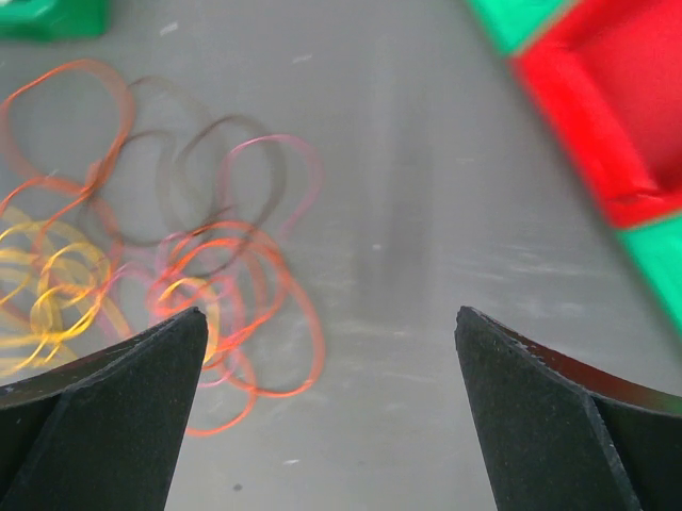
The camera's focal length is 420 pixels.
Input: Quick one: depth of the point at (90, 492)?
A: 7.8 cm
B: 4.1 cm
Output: A: 7.8 cm
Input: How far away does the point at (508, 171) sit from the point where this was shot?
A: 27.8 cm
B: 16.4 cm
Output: A: 27.8 cm
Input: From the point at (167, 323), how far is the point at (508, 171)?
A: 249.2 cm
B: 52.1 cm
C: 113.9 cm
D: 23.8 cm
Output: D: 23.8 cm
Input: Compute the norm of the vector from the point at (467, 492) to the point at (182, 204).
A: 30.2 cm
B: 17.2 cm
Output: A: 30.2 cm
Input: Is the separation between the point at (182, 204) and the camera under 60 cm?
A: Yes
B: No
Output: A: Yes
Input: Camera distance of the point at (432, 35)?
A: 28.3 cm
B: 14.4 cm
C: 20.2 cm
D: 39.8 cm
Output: A: 28.3 cm
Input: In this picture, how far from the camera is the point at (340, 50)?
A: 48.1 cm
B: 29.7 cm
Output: B: 29.7 cm
